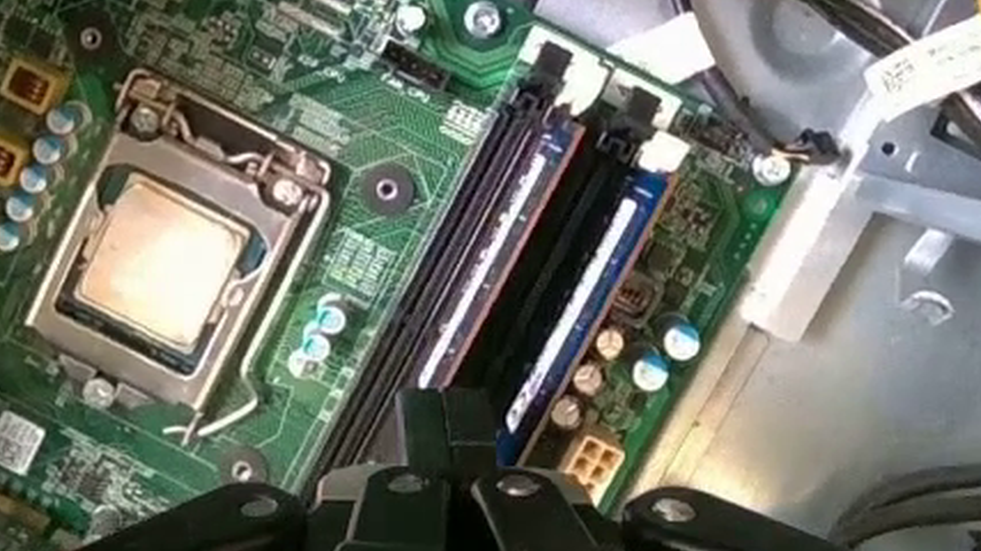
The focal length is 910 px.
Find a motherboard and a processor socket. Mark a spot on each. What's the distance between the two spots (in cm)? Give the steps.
Motherboard: pixel (125, 168), depth ≈ 20.4 cm
Processor socket: pixel (196, 226), depth ≈ 20.3 cm
Difference across the image ≈ 2.1 cm
Depth difference = 20.4 - 20.3 = 0.1 cm
Distance = sqrt(difference across the image^2 + depth difference^2) = sqrt(2.1^2 + 0.1^2) = 2.1 cm
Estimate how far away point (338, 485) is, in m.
0.128
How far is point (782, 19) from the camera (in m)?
0.210
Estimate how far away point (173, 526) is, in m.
0.104
